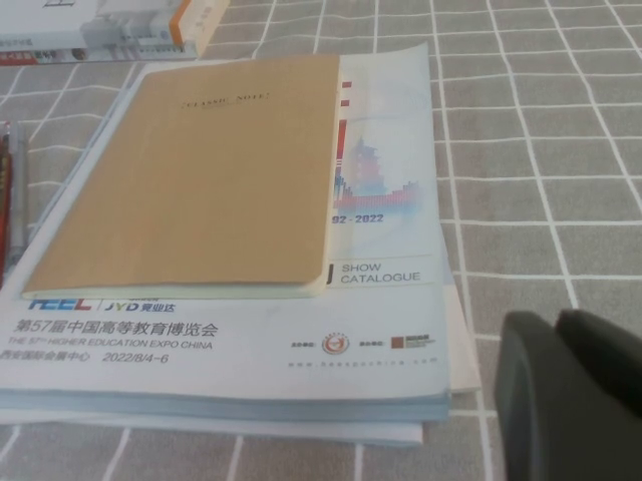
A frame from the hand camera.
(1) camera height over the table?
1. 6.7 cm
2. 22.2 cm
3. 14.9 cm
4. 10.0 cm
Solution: 2
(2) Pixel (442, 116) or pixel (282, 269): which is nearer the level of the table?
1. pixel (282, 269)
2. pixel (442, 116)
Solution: 2
